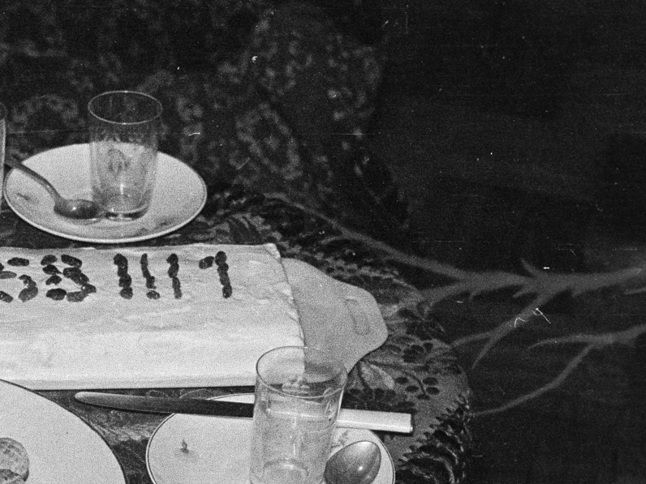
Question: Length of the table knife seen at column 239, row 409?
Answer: 22cm

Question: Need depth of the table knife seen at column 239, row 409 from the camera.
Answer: 131cm

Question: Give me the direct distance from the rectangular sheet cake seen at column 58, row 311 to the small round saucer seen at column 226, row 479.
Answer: 20cm

